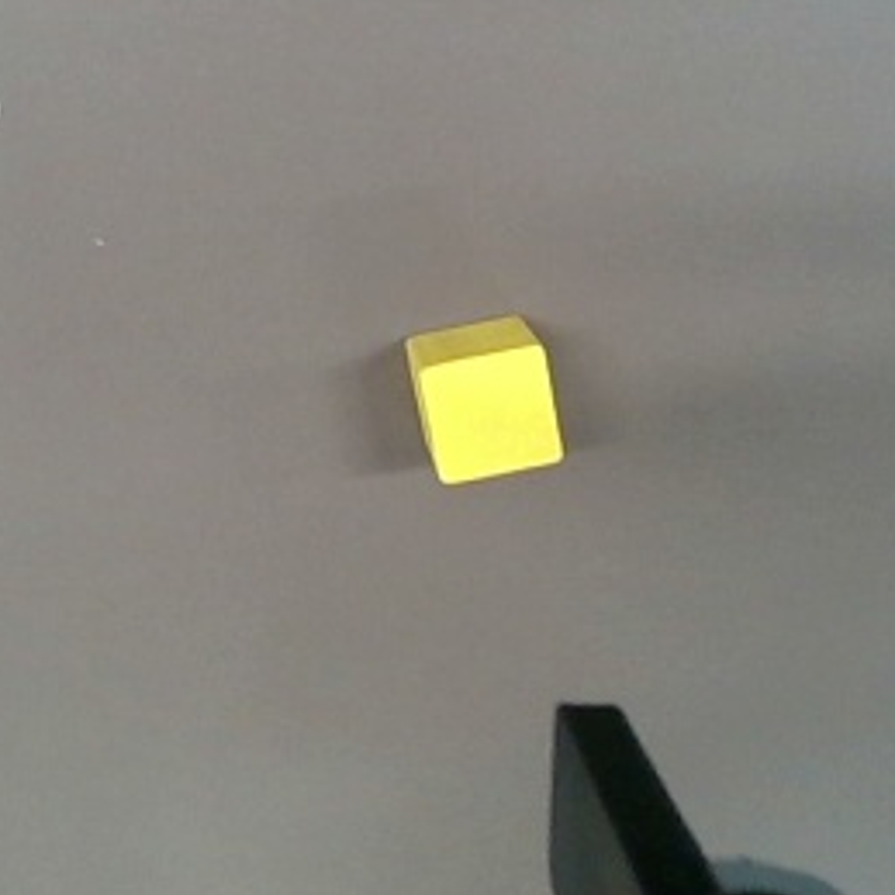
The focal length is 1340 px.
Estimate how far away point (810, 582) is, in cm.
58.8
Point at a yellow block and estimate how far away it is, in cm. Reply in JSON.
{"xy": [485, 402], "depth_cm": 52.3}
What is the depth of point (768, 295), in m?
0.561
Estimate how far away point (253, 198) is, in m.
0.553
